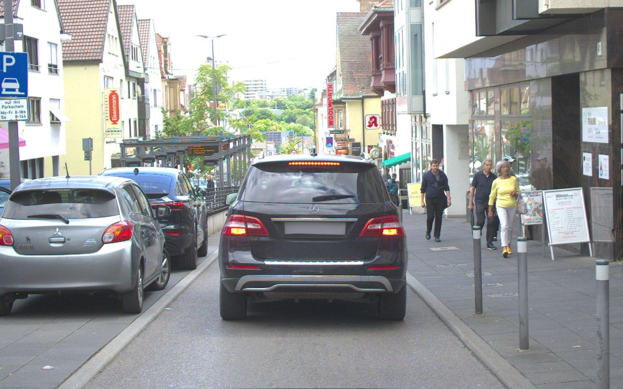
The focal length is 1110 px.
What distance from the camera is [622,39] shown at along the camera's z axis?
15859mm

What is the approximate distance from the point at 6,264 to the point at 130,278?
50.4 inches

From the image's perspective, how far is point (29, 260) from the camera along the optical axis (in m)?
11.4

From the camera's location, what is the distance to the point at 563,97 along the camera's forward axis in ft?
65.0

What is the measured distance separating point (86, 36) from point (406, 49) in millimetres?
30756

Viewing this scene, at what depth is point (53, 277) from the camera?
450 inches

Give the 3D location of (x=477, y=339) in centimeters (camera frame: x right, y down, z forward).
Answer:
(154, 135, 1017)

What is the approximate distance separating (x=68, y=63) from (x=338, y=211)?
153 ft

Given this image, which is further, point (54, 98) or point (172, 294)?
point (54, 98)

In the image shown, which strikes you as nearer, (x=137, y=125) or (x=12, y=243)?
(x=12, y=243)

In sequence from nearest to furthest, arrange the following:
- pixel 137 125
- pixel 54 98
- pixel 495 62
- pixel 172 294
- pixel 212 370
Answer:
1. pixel 212 370
2. pixel 172 294
3. pixel 495 62
4. pixel 54 98
5. pixel 137 125

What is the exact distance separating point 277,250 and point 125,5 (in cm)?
6476

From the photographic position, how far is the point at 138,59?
7841 cm

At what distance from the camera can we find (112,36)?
68035 millimetres

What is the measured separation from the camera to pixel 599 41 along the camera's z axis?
55.4 ft

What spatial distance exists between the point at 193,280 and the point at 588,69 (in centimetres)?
709

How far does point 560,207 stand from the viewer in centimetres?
1750

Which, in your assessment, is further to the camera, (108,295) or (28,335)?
(108,295)

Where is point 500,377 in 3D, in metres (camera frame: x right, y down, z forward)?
(1.44, 1.40, 8.38)

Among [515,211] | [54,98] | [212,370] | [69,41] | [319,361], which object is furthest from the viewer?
[69,41]

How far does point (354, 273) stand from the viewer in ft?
34.5

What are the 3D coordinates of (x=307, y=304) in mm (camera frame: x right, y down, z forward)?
(-21, 1136, 11154)

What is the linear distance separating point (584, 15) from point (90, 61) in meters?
53.4
